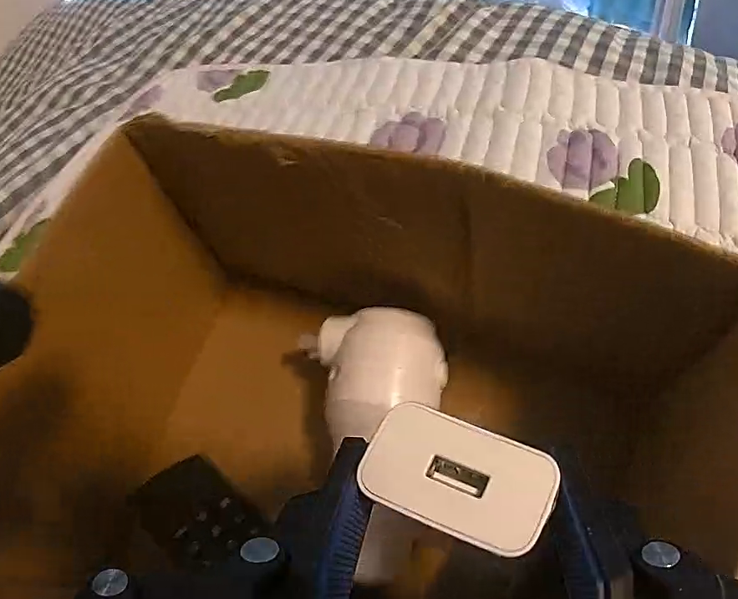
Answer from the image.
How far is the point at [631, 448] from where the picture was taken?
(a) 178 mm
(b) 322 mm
a
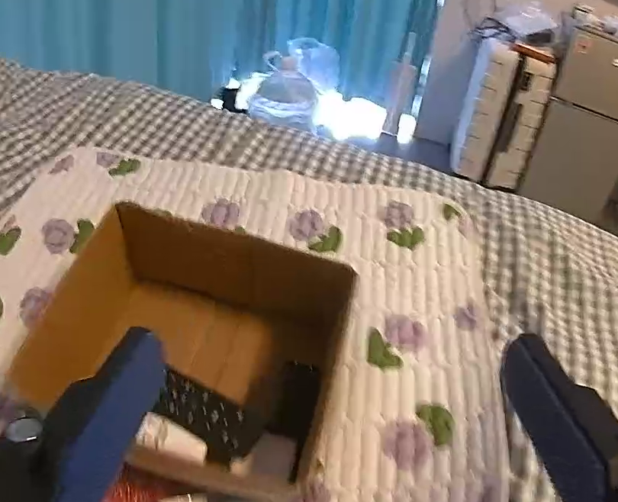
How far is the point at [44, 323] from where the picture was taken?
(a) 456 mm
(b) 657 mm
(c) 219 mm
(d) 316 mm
d
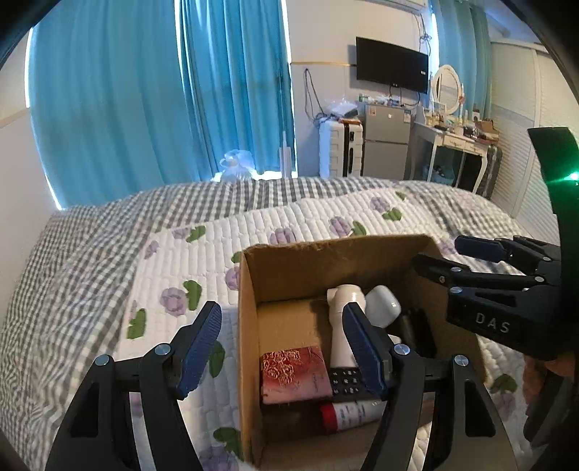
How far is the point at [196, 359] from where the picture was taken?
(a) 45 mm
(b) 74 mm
b
